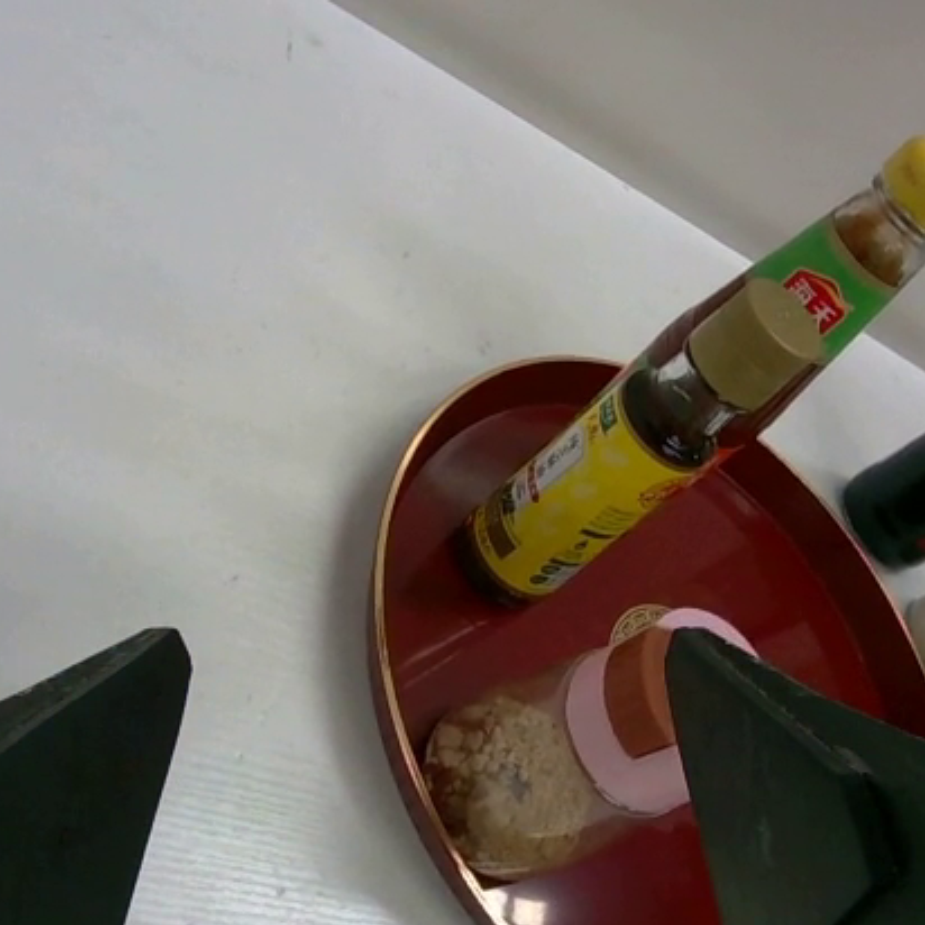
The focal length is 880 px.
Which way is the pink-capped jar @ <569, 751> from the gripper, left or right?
Right.
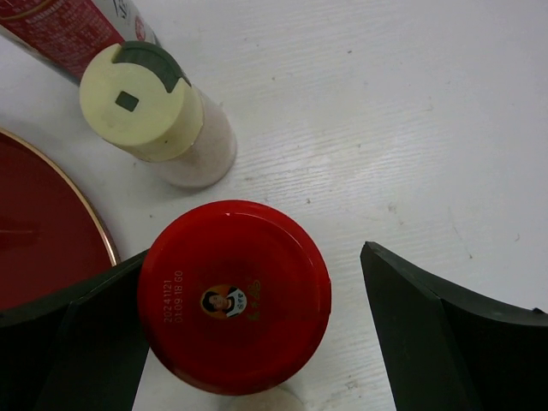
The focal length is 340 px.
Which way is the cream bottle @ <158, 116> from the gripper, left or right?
Left.
